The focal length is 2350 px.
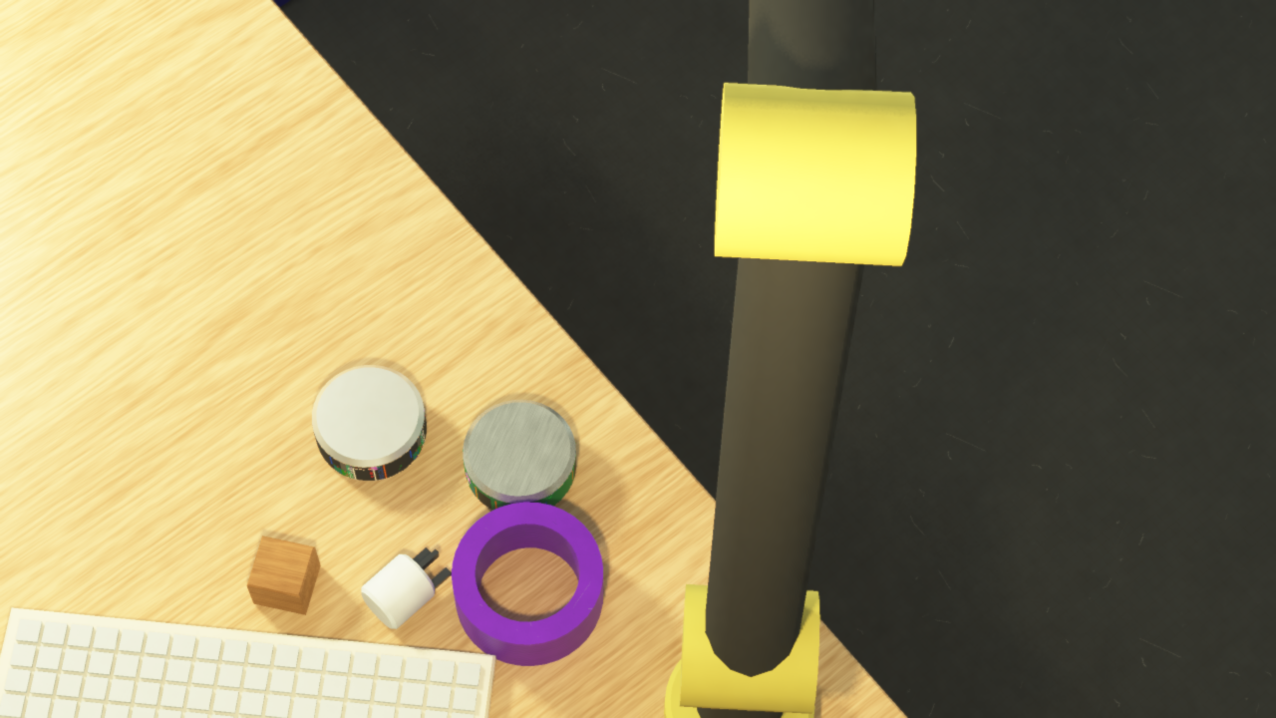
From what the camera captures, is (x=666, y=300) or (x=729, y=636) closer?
(x=729, y=636)

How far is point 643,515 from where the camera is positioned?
177.7 centimetres

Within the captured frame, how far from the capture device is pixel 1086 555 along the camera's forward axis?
2.60m

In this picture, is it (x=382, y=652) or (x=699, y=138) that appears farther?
(x=699, y=138)

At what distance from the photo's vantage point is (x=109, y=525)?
1.77m

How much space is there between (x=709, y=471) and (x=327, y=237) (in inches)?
33.73

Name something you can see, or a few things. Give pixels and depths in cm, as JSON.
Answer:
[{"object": "plug", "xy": [402, 587], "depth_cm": 170.7}]

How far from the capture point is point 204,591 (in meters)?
1.75

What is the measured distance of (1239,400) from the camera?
8.808 ft

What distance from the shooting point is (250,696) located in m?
1.69

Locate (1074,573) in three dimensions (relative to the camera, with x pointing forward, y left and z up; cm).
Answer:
(259.0, -48.0, -23.7)

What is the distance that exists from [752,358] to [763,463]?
10.0 centimetres

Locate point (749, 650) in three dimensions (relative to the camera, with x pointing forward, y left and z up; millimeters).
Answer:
(1502, -71, -186)

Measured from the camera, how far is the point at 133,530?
176.7 cm

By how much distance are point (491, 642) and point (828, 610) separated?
3.052 ft

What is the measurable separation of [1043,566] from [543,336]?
94.6cm

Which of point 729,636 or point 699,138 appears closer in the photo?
point 729,636

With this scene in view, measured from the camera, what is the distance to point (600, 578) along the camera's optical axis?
1.70 meters
